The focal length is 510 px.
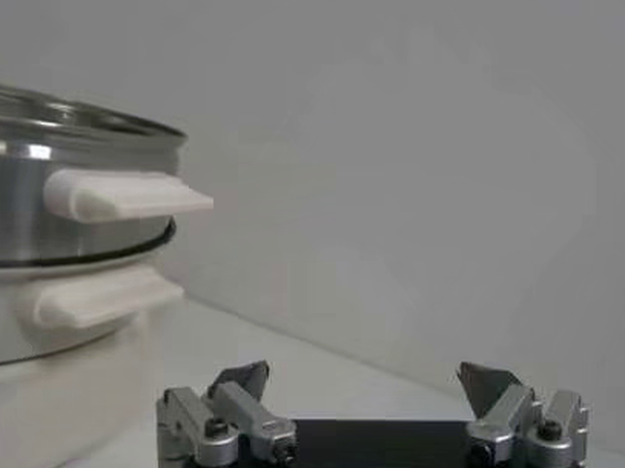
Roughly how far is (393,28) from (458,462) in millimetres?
486

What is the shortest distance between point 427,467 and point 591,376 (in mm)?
435

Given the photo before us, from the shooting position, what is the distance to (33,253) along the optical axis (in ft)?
0.86

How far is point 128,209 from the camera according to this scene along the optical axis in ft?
0.82

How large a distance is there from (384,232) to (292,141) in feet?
0.50

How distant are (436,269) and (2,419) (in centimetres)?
40.2

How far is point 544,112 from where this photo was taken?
47.8 cm

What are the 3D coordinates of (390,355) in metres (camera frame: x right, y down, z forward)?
(0.090, 0.138, 0.570)

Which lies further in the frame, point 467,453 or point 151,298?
point 151,298

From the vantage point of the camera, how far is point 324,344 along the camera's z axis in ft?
1.96

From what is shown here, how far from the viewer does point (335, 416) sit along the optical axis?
44.6 centimetres

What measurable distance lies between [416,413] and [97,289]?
32.9cm

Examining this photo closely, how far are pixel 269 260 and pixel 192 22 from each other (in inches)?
11.91

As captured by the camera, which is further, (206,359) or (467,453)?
(206,359)

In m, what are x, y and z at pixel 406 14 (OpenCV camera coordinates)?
(0.097, -0.225, 0.529)

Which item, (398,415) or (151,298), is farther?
(398,415)

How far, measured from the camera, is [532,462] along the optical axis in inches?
5.67

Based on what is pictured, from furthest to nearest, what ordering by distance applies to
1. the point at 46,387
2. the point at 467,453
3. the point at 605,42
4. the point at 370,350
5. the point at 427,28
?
the point at 370,350, the point at 427,28, the point at 605,42, the point at 46,387, the point at 467,453

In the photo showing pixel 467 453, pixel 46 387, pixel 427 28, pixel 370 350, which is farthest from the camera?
pixel 370 350

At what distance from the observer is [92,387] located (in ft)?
1.05

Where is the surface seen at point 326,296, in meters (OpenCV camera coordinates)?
(0.017, 0.074, 0.592)

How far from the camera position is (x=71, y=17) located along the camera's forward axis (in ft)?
2.31

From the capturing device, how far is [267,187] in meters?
0.61
